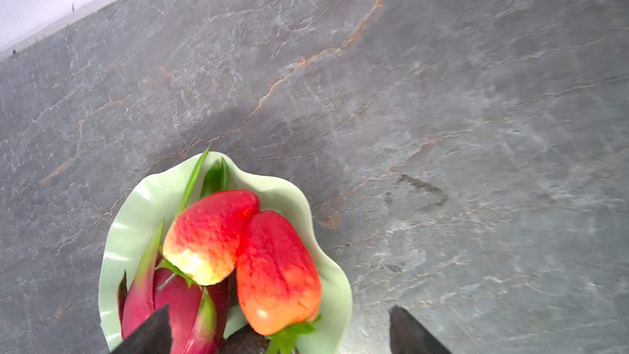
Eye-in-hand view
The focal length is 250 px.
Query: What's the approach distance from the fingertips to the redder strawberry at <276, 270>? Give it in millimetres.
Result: 56
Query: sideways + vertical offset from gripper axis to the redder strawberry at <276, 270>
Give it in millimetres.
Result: right by 1, down by 32
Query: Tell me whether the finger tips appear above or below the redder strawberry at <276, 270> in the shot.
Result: Below
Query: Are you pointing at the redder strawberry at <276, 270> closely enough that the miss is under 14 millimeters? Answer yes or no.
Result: No
